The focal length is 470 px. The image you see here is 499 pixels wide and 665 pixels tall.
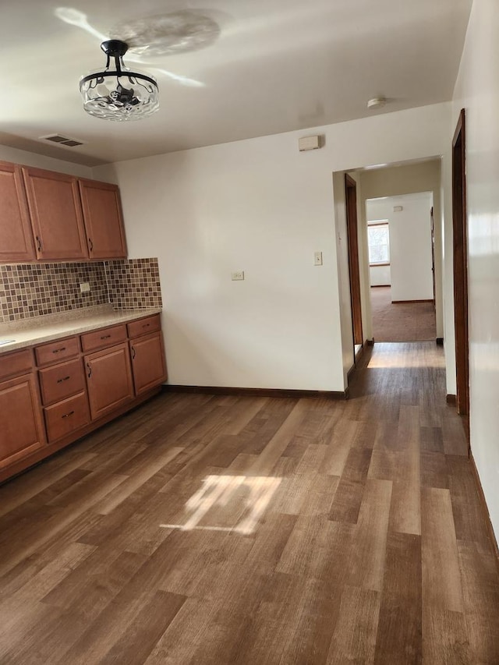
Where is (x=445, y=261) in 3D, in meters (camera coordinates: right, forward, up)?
(1.54, 3.67, 0.56)

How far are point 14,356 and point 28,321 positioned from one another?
998mm

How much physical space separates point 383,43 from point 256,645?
9.05 ft

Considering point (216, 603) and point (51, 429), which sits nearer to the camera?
point (216, 603)

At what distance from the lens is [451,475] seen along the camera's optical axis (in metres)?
2.64

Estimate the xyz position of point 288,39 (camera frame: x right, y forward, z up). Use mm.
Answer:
(191, 2260, 1420)

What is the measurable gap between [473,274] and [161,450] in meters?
2.31

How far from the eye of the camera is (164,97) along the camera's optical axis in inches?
114

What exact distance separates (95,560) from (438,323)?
16.3ft

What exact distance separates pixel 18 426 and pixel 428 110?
12.1 feet

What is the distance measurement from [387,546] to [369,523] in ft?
0.62

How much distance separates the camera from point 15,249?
3381 millimetres

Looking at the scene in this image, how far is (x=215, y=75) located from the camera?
260 cm

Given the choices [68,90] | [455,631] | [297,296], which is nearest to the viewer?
[455,631]

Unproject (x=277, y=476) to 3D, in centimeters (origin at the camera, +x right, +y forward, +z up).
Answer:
(17, 281, -87)

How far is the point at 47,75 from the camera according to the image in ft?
7.98

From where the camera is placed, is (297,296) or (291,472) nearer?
(291,472)

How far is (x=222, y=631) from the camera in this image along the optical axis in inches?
65.9

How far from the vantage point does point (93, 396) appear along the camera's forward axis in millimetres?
3701

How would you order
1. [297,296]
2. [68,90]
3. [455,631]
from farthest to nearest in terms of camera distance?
1. [297,296]
2. [68,90]
3. [455,631]

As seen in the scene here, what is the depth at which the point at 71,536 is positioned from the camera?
235 centimetres

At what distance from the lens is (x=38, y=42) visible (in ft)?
6.86

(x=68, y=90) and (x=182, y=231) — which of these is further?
(x=182, y=231)
